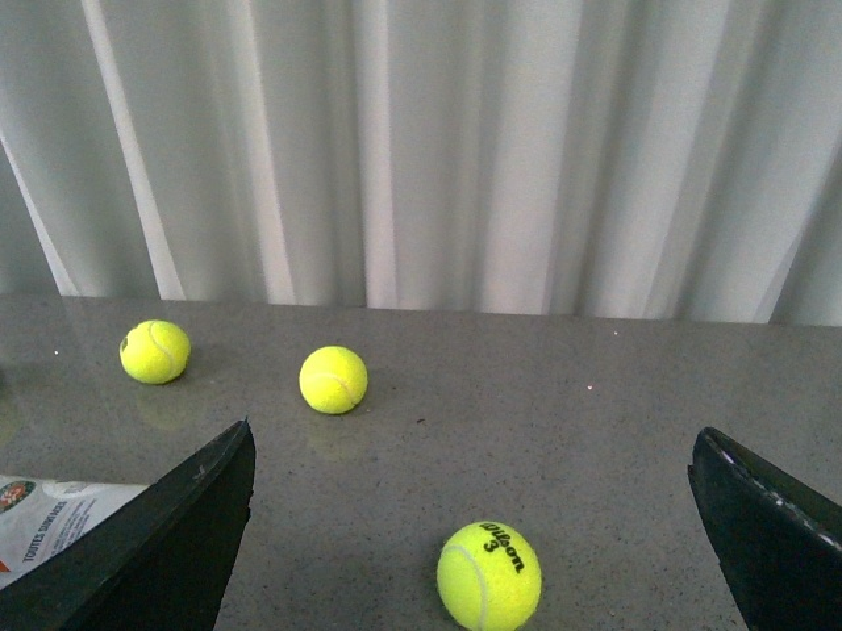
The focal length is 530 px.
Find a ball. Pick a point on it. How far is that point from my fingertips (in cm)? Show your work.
Where the fingertips would meet: pixel (462, 439), depth ~ 10.0 cm
Ball: pixel (490, 571), depth ~ 31.8 cm
Ahead = object depth - fingertip depth = 31.8 - 10.0 = 21.8 cm
Right of the fingertips ~ 3.4 cm
Down from the fingertips ~ 13.0 cm
Straight-line distance = sqrt(ahead**2 + right**2 + down**2) = sqrt(21.8**2 + 3.4**2 + 13.0**2) = 25.6 cm
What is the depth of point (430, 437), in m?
0.507
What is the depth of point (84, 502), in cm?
35.0
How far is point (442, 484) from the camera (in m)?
0.455
